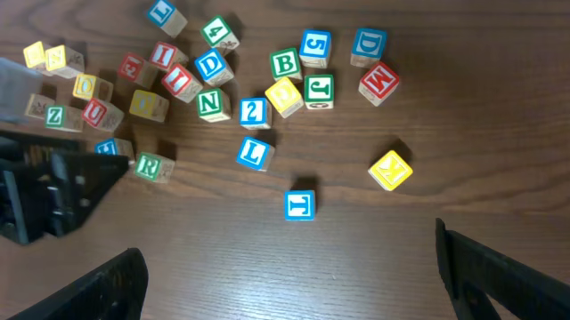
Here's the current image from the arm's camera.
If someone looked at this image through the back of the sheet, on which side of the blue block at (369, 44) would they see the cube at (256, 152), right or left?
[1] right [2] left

1

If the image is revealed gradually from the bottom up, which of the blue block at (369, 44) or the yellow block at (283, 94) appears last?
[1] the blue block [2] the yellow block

1

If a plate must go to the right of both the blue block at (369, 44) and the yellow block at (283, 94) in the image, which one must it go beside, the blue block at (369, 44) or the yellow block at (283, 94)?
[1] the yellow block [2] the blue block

2

